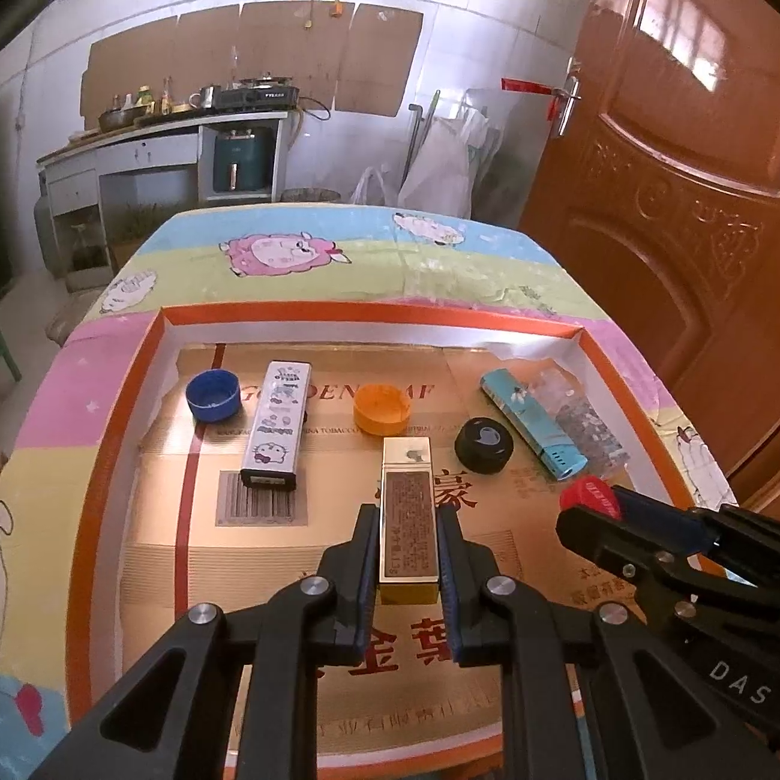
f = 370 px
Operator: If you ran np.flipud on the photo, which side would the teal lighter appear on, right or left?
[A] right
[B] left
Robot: A
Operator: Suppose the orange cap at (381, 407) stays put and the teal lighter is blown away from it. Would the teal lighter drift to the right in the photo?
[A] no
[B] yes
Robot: B
